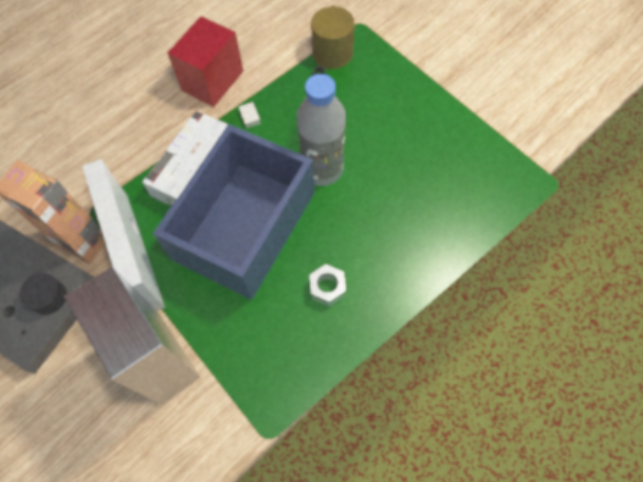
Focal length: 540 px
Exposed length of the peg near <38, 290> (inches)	0.9 inches
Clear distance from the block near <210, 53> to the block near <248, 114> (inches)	1.4 inches
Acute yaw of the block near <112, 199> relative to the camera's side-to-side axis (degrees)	66°
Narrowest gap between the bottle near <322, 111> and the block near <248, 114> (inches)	3.2 inches
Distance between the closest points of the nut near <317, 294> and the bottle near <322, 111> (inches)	4.6 inches
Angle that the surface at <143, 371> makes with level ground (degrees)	90°
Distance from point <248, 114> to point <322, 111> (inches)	7.2 inches
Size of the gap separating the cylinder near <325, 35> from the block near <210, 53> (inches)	3.9 inches
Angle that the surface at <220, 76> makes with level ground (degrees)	90°
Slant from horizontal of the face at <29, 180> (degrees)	0°
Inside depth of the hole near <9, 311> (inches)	0.6 inches
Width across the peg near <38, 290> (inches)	1.7 inches
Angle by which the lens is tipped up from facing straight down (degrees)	25°
